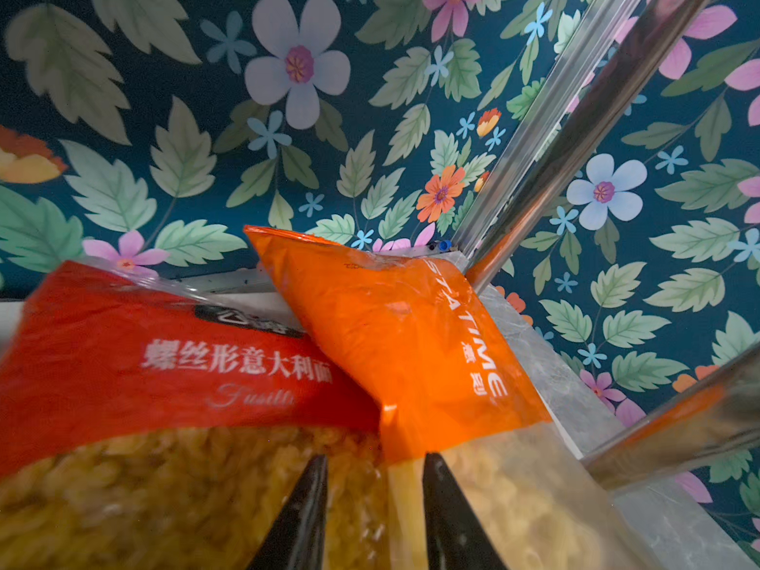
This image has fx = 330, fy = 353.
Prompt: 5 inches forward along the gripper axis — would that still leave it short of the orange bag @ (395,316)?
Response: No.

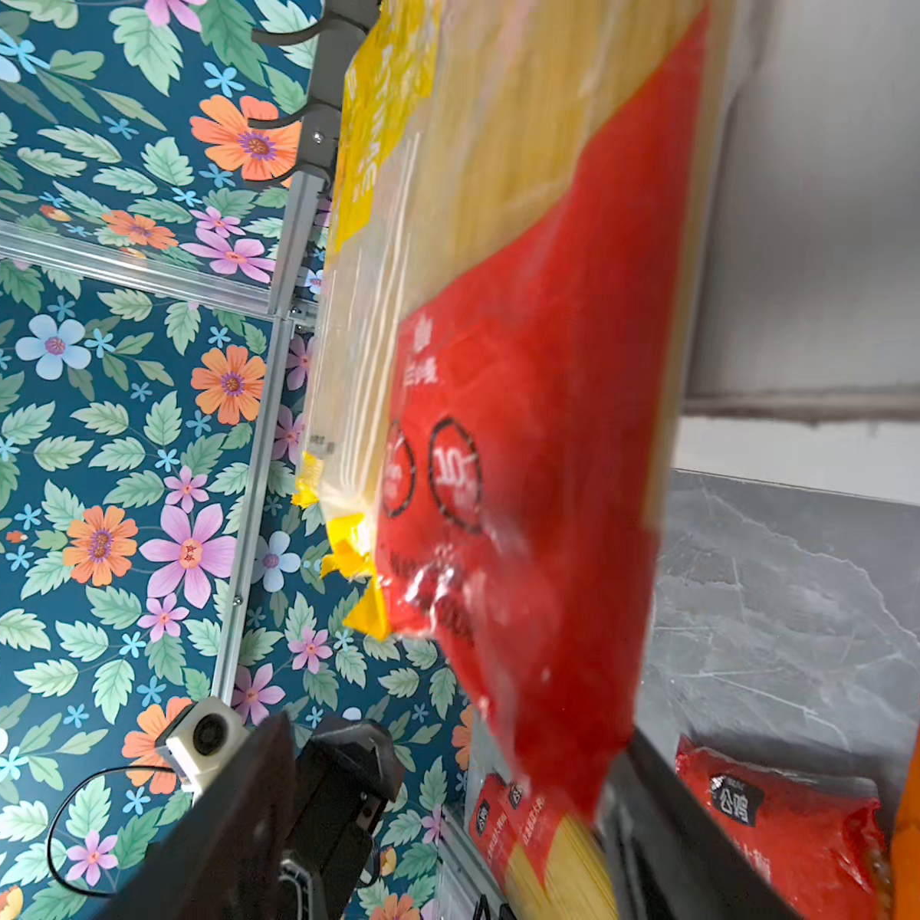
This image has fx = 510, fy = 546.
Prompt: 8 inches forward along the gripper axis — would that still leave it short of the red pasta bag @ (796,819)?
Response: No.

